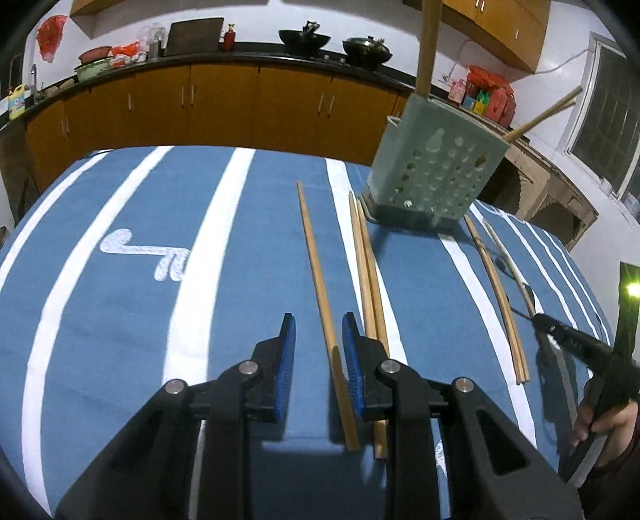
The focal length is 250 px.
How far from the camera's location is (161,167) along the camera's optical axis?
257 millimetres

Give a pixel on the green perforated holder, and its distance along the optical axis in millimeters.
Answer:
(432, 168), 214 millimeters

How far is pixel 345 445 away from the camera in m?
0.111

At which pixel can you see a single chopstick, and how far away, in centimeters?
(315,260), 20.3 centimeters

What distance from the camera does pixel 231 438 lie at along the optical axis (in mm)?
48

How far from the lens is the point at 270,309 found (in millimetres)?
166

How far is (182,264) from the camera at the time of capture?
17.2 centimetres

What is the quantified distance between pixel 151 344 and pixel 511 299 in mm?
364

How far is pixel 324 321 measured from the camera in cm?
16.6

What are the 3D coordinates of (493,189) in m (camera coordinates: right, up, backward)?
(1.419, 0.587, -1.583)

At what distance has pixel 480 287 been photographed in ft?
0.768

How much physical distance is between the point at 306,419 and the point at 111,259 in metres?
0.195

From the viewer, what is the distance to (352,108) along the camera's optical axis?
3.790 feet

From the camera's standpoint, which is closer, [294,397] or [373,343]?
[373,343]

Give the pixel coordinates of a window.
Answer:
[608,119]

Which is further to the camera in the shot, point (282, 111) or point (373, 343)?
point (282, 111)

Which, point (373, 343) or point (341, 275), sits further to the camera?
point (341, 275)

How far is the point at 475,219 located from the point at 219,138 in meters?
1.357

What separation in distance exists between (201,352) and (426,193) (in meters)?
0.253

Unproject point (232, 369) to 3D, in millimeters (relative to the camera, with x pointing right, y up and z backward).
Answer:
(-30, -37, -75)
